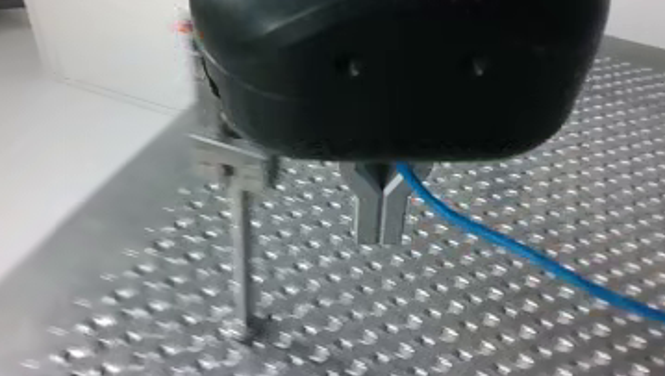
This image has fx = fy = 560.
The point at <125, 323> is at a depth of 29.0 cm.
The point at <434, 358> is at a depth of 29.3 cm.
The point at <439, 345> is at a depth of 29.9 cm.
